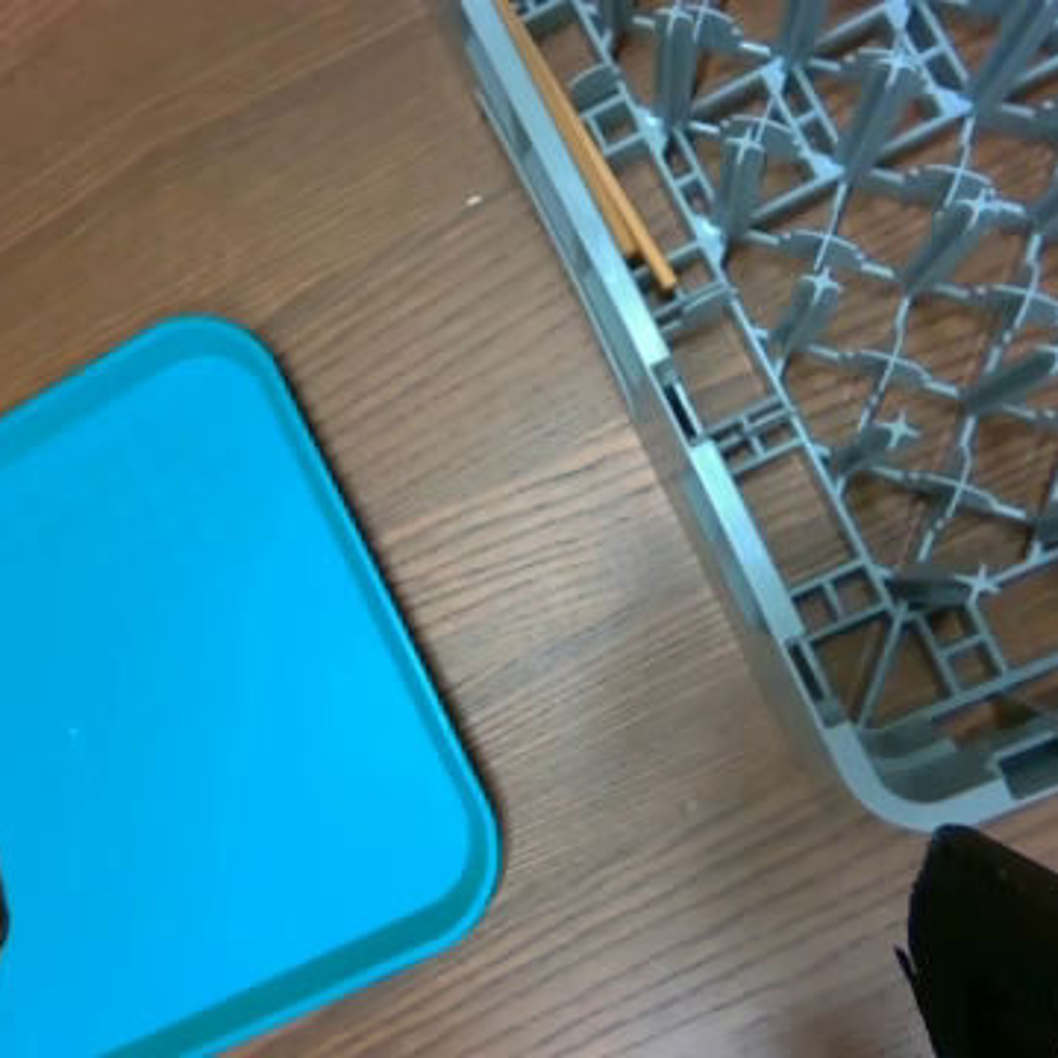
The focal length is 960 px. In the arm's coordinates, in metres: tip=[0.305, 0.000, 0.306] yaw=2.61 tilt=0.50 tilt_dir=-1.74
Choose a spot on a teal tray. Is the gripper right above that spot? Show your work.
Teal tray: at (80, 650)
Spot straight below the gripper: (596, 637)
Error right in the picture: about -0.243 m
Error up in the picture: about -0.013 m
Picture right, in the arm's axes = (cos(yaw), sin(yaw)) = (cos(2.61), sin(2.61)) = (-0.862, 0.507)
Picture up, in the arm's axes = (-sin(yaw), cos(yaw)) = (-0.507, -0.862)
Move = error right * picture right + error up * picture up = -0.243 * (-0.862, 0.507) + (-0.013) * (-0.507, -0.862) = (0.216, -0.112) m
New position = tip + move = (0.305, 0.000) + (0.216, -0.112) = (0.521, -0.112) m
Distance to move = sqrt(0.216^2 + (-0.112)^2) = 0.243 m
Lined up (within 0.02 m)? 0.243 >= 0.02, so no
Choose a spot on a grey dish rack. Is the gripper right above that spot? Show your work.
Grey dish rack: at (1027, 471)
Spot straight below the gripper: (596, 637)
Error right in the picture: about 0.166 m
Error up in the picture: about 0.067 m
Picture right, in the arm's axes = (cos(yaw), sin(yaw)) = (cos(2.61), sin(2.61)) = (-0.862, 0.507)
Picture up, in the arm's axes = (-sin(yaw), cos(yaw)) = (-0.507, -0.862)
Move = error right * picture right + error up * picture up = 0.166 * (-0.862, 0.507) + 0.067 * (-0.507, -0.862) = (-0.177, 0.026) m
New position = tip + move = (0.305, 0.000) + (-0.177, 0.026) = (0.128, 0.026) m
Distance to move = sqrt((-0.177)^2 + 0.026^2) = 0.179 m
Lined up (within 0.02 m)? 0.179 >= 0.02, so no
